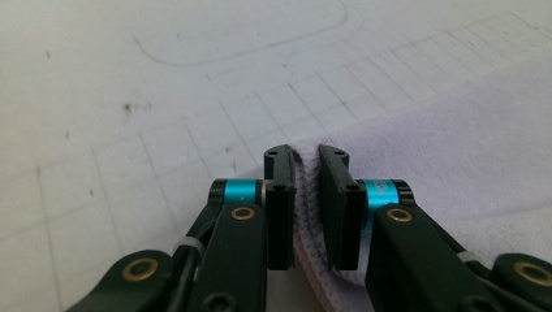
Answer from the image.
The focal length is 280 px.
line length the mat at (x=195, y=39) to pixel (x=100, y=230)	11.6 cm
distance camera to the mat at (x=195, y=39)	16.5 cm
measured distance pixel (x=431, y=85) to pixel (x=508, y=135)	4.8 cm
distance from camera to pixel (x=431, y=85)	16.9 cm
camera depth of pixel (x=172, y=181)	11.5 cm
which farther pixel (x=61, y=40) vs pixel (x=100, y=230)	Pixel (x=61, y=40)
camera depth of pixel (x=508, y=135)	15.1 cm
